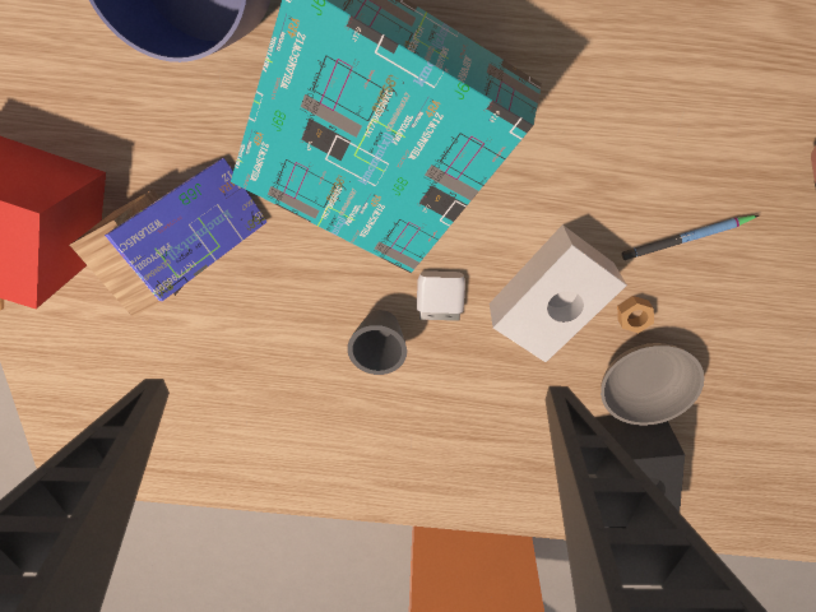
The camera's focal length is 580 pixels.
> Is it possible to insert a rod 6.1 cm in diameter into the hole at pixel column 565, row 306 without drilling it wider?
no
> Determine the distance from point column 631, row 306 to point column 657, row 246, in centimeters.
5.3 cm
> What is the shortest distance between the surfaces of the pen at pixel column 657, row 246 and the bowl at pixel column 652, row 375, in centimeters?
7.8 cm
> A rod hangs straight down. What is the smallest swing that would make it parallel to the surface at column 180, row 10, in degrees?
90°
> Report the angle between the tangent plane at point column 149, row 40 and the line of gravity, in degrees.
1°
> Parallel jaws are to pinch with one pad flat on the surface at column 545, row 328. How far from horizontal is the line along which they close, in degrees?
90°
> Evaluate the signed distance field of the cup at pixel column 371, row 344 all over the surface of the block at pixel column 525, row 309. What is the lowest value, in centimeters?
7.1 cm
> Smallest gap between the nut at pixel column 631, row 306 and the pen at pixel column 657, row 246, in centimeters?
3.7 cm
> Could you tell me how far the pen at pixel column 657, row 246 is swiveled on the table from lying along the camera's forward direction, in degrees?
65°
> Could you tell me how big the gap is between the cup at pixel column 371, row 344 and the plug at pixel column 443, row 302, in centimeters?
1.8 cm
